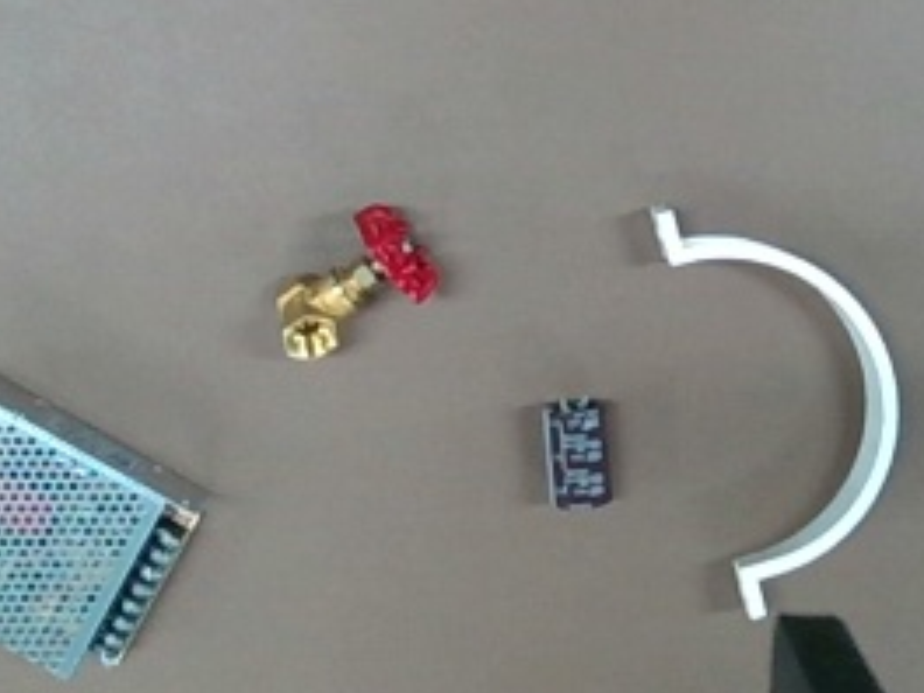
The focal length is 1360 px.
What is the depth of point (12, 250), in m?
0.650
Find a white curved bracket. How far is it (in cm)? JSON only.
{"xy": [883, 404], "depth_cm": 63.1}
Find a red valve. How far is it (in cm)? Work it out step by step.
Position in the image: (386, 232)
Edge pixels: (369, 209), (425, 297)
Apparent size = sqrt((425 - 369)**2 + (297 - 209)**2) = 104 px
True size ~ 4.8 cm
Distance = focal length * true size / apparent size = 1360 * 4.8 / 104 = 62.8 cm
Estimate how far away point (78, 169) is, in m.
0.648
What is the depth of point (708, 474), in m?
0.656
